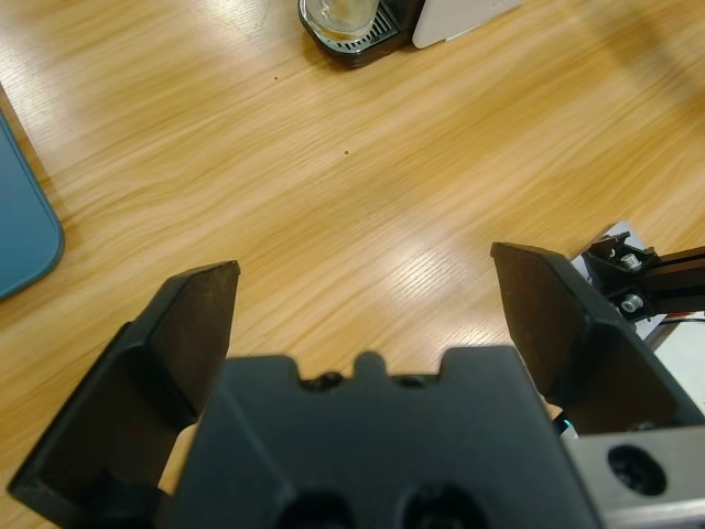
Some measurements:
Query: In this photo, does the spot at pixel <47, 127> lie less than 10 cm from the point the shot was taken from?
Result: no
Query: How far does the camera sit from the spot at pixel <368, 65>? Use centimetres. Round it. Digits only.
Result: 34
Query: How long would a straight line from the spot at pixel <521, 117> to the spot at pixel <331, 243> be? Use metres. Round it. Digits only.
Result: 0.26
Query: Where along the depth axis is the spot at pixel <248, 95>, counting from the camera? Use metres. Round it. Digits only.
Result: 0.31
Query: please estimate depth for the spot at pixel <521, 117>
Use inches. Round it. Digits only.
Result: 14
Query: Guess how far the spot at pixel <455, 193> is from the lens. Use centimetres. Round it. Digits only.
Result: 33
